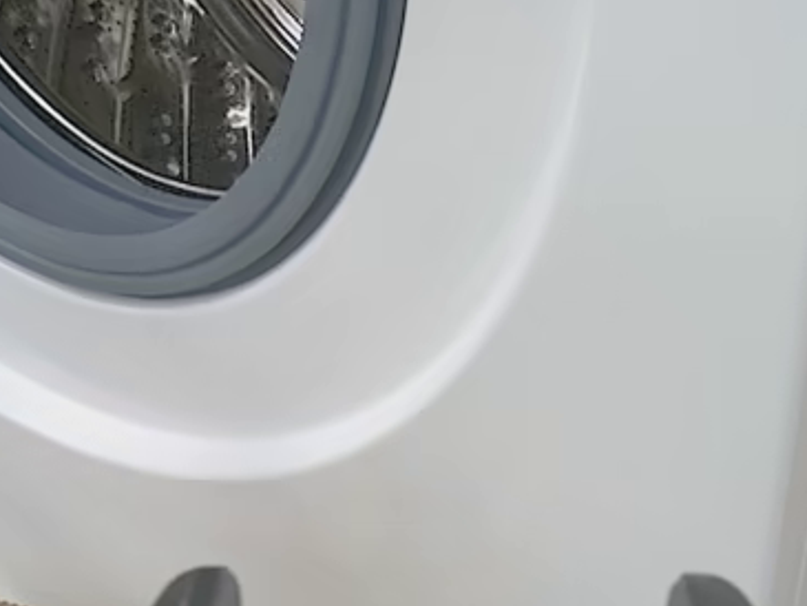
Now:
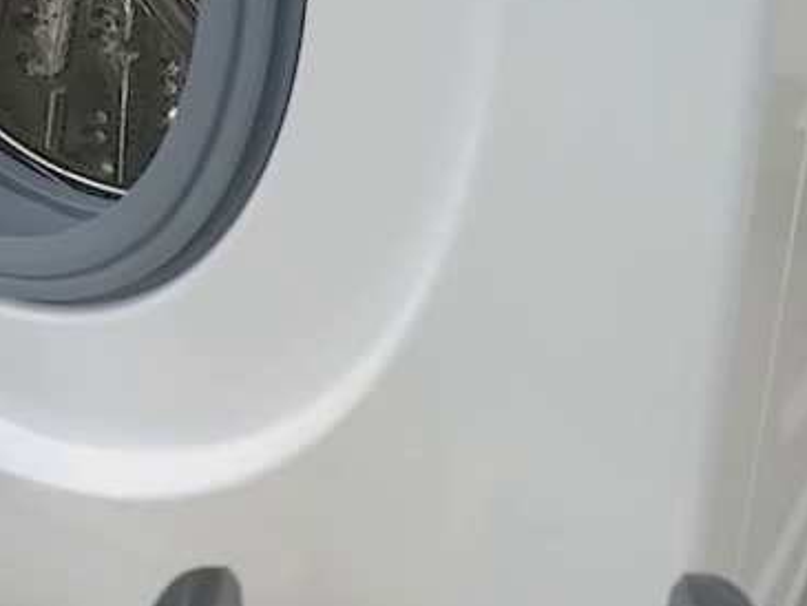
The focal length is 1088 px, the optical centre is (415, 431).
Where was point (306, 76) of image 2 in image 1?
[402, 79]
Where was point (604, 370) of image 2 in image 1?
[691, 346]
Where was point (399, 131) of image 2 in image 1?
[492, 128]
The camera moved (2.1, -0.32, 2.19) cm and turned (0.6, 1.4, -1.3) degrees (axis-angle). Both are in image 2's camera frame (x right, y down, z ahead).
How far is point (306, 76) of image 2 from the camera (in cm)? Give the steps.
Match in image 1: (402, 79)
Lens distortion: small
With the camera's turn undone = (402, 79) rotated by (-0.6, -1.4, 1.3) degrees = (383, 91)
Parallax in x = 383 - 306 = 77 px
Pixels from centre = 383 - 415 = -32 px
Depth = (focal length * move right - pixels from centre * move ahead) / parallax = (1088 * 2.1 - (-32) * 2.19) / 77 = (2284.8 - (-70.08)) / 77 = 2354.88 / 77 = 30.6 cm
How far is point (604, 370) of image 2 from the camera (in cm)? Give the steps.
Match in image 1: (691, 346)
Lens distortion: small
With the camera's turn undone = (691, 346) rotated by (-0.6, -1.4, 1.3) degrees = (664, 364)
Parallax in x = 664 - 604 = 60 px
Pixels from centre = 664 - 415 = 249 px
Depth = (focal length * move right - pixels from centre * move ahead) / parallax = (1088 * 2.1 - 249 * 2.19) / 60 = (2284.8 - 545.31) / 60 = 1739.49 / 60 = 29.0 cm
